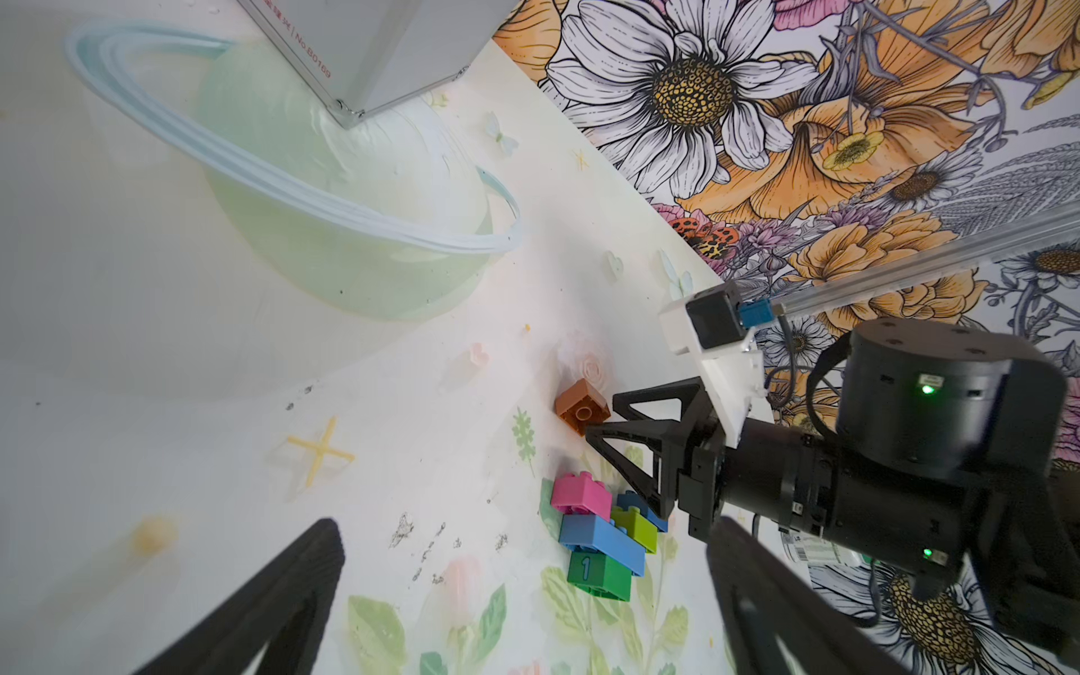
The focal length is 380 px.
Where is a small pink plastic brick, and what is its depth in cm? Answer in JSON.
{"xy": [579, 495], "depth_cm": 27.0}
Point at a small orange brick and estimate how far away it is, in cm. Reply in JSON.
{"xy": [579, 404], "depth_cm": 31.4}
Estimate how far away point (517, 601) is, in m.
0.239
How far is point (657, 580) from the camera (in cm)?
34.2
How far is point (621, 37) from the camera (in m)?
0.429
